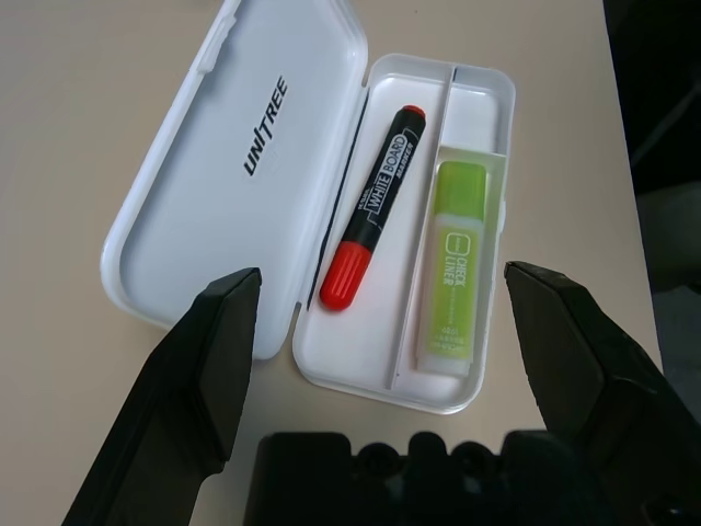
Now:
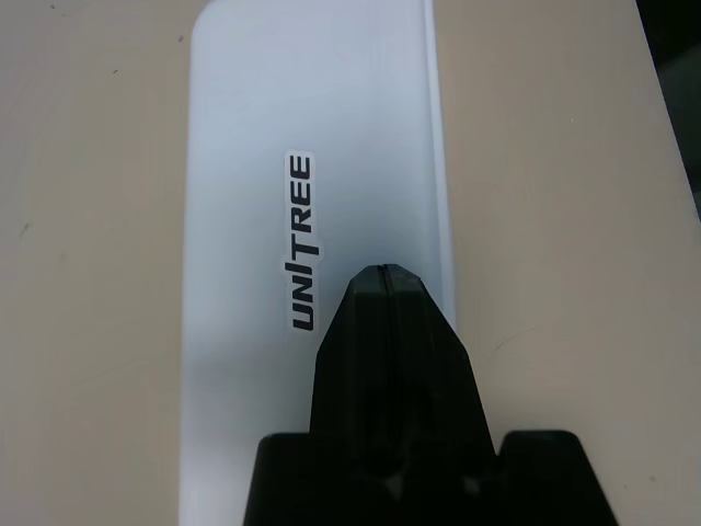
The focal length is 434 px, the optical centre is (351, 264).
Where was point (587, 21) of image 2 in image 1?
[584, 166]
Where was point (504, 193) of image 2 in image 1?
[529, 235]
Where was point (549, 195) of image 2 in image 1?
[552, 242]
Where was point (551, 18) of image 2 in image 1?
[566, 159]
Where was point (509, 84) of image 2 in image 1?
[540, 183]
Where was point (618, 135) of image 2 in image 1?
[592, 224]
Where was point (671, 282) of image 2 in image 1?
[608, 302]
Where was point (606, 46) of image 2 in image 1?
[591, 181]
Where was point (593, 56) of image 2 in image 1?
[584, 183]
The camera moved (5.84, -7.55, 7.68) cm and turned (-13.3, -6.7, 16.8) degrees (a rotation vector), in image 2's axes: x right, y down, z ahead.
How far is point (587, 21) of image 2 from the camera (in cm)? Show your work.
In image 1: (584, 166)
Lens distortion: small
Without the rotation = (584, 166) rotated by (13.3, 6.7, -16.8) degrees = (621, -46)
Parallax in y = -46 - 21 = -67 px
Pixels from centre = -46 - 264 = -310 px
Depth = (focal length × move down - pixels from centre × move ahead) / parallax = (434 × (-7.55) - (-310) × 7.68) / (-67) = (-3276.7 - (-2380.8)) / (-67) = -895.9 / (-67) = 13.4 cm
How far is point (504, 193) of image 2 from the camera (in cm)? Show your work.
In image 1: (529, 235)
Lens distortion: small
Without the rotation = (529, 235) rotated by (13.3, 6.7, -16.8) degrees = (570, 61)
Parallax in y = 61 - 193 = -132 px
Pixels from centre = 61 - 264 = -203 px
Depth = (focal length × move down - pixels from centre × move ahead) / parallax = (434 × (-7.55) - (-203) × 7.68) / (-132) = (-3276.7 - (-1559.04)) / (-132) = -1717.66 / (-132) = 13.0 cm
